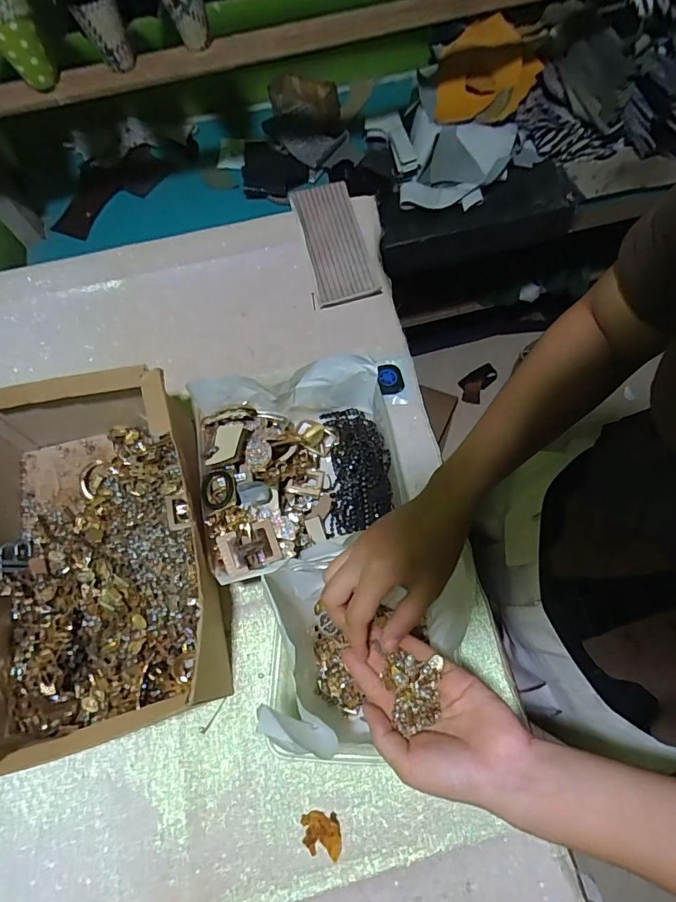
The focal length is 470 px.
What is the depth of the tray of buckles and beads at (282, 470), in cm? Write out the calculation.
Edge pixels: (225, 377), (261, 577)
True span ≈ 21.6 cm
Apparent span = √((261 − 225)² + (577 − 377)²) = 203 px
Distance from the camera = focal length × true span / apparent span = 470 × 21.6 / 203 = 50.0 cm
